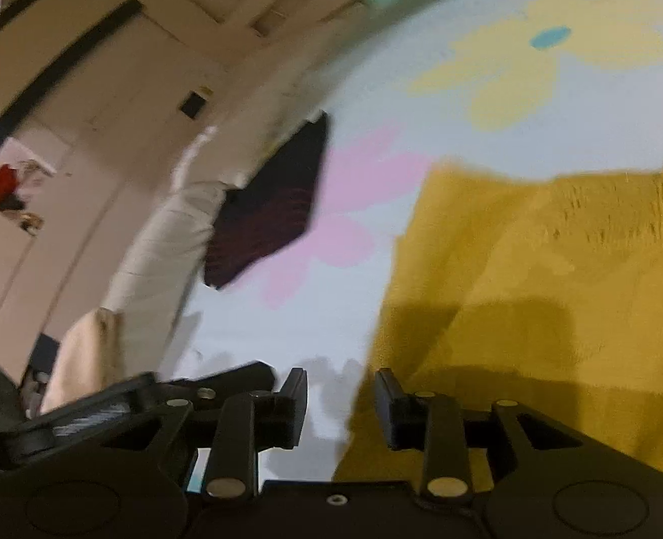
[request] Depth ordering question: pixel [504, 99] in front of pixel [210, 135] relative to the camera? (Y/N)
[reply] Y
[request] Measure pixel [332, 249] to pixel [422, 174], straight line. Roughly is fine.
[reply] 107 mm
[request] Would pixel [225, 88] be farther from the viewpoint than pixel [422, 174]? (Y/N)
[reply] Y
